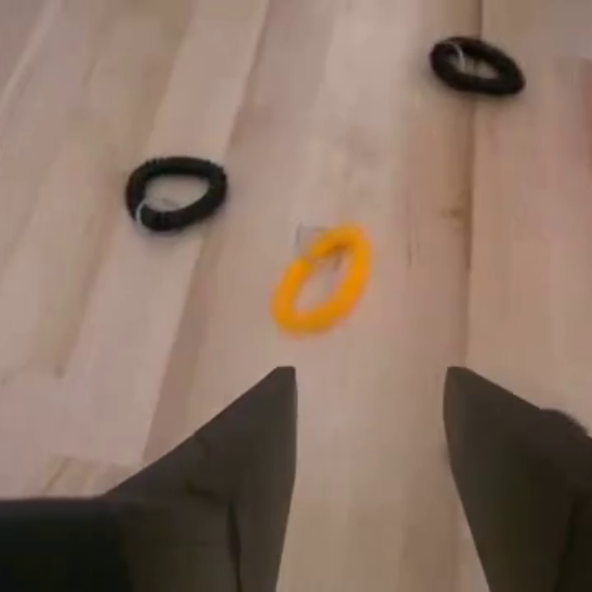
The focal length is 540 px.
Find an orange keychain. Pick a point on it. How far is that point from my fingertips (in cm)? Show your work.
Where the fingertips would meet: at (375, 390), depth: about 10.9 cm
Orange keychain: at (346, 239), depth: about 27.8 cm
Forward = object depth - fingertip depth = 27.8 - 10.9 = 16.9 cm
Right of the fingertips: about 0.1 cm
Down from the fingertips: about -5.0 cm
Total distance = sqrt(forward^2 + right^2 + down^2) = sqrt(16.9^2 + 0.1^2 + (-5.0)^2) = 17.6 cm
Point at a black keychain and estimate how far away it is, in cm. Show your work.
Location: (166, 221)
Edges: (125, 194), (226, 194)
Size in pixels = 226 - 125 = 101 px
Real size: about 5.2 cm
Depth = focal length * real size / size in pixels = 540 * 5.2 / 101 = 27.8 cm
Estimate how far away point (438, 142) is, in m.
0.30
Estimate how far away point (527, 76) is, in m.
0.33
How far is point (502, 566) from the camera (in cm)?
8.1
